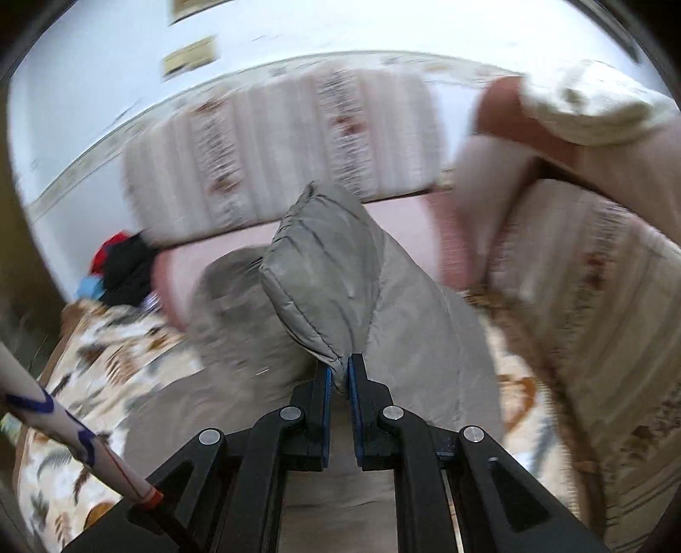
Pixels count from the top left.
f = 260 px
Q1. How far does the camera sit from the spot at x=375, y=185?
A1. The depth is 54.7 cm.

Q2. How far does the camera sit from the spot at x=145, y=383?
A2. The depth is 45.2 cm.

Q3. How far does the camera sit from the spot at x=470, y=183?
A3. The depth is 56.9 cm.

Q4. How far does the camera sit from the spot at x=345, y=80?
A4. The depth is 42.5 cm.

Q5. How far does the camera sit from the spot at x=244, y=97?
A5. The depth is 42.2 cm.

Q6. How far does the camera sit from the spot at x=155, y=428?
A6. The depth is 28.6 cm.

